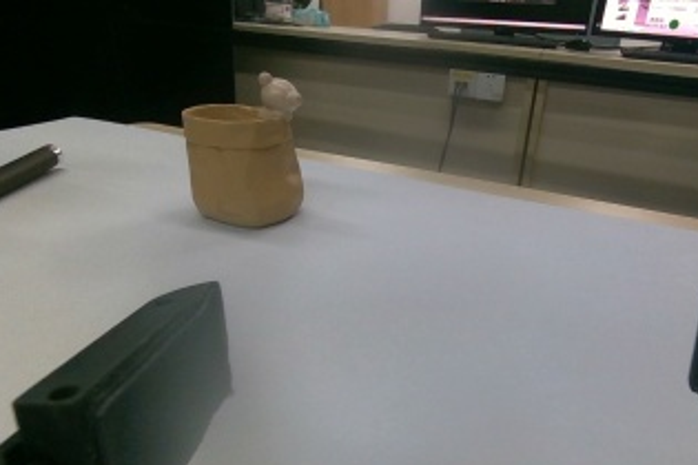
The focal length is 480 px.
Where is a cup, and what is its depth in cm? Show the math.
Pixel: (242, 167)
Edges: (187, 152), (296, 149)
Apparent size = √((296 - 187)² + (152 - 149)²) = 109 px
True size ≈ 7.7 cm
Distance = focal length · true size / apparent size = 480 · 7.7 / 109 = 33.9 cm
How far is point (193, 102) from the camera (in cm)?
134.9
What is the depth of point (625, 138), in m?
1.405
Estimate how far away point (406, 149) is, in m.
1.639
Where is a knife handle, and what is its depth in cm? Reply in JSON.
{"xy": [3, 176], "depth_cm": 38.3}
